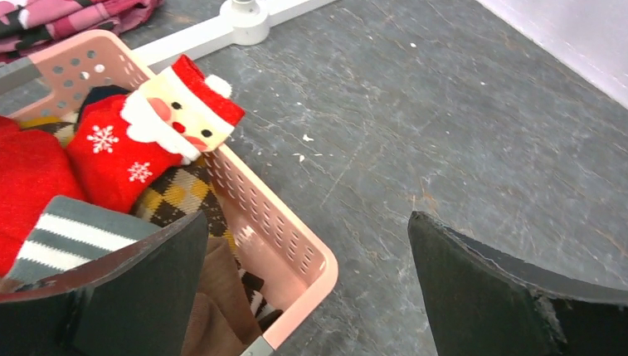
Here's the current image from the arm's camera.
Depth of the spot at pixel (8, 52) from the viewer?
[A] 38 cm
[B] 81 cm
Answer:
A
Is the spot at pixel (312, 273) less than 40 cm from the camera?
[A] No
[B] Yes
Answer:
B
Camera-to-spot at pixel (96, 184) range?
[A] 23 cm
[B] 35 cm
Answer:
A
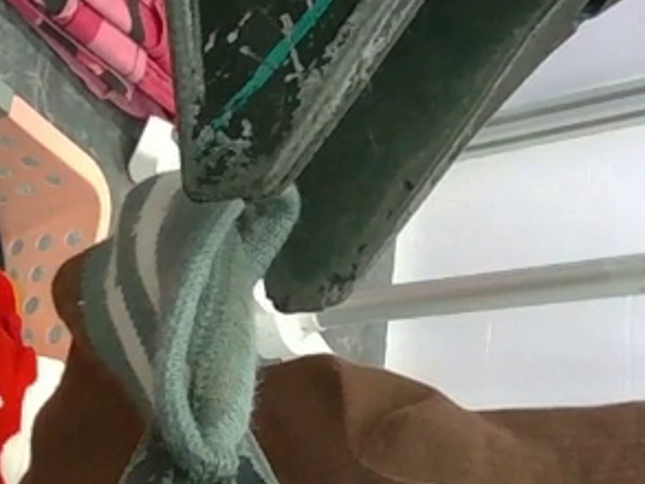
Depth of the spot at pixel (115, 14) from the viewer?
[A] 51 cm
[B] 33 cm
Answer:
A
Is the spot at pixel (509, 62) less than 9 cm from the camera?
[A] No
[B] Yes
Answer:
A
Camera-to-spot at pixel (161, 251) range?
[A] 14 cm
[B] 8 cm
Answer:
A
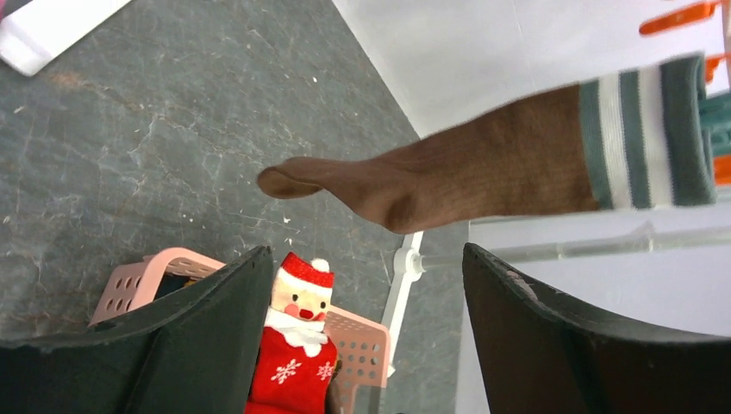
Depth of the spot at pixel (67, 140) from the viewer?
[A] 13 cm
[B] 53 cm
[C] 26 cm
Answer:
C
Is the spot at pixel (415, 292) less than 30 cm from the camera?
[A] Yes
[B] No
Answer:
B
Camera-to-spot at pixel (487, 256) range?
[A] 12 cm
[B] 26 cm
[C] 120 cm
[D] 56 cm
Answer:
A
